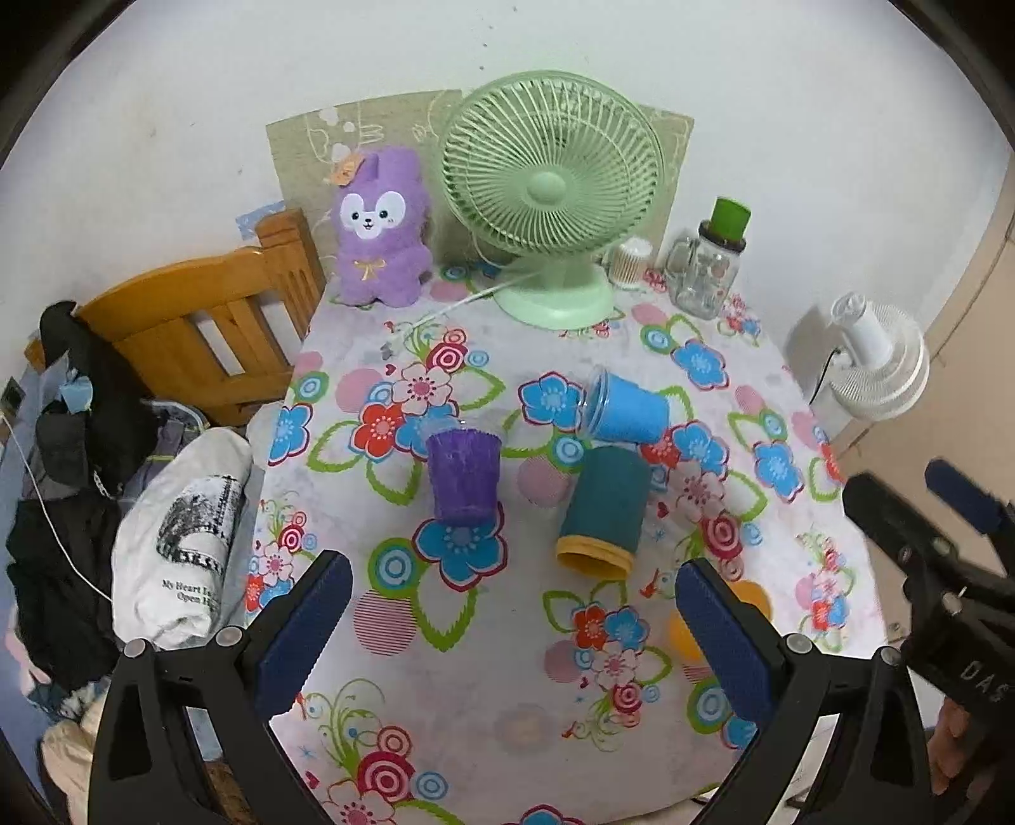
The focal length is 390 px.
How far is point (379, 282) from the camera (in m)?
0.474
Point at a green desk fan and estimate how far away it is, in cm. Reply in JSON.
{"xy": [552, 191], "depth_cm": 29.6}
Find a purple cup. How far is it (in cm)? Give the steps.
Location: (464, 473)
Edges: (429, 477), (498, 477)
Span in pixels = 498 - 429 = 69 px
Physical span ≈ 5.8 cm
Distance from the camera = focal length · physical span / span in pixels = 390 · 5.8 / 69 = 32.8 cm
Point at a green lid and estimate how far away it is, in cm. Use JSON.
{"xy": [729, 220], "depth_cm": 39.8}
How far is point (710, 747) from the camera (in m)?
0.236
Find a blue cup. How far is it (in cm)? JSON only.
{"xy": [628, 410], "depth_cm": 35.8}
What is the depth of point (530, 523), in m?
0.356
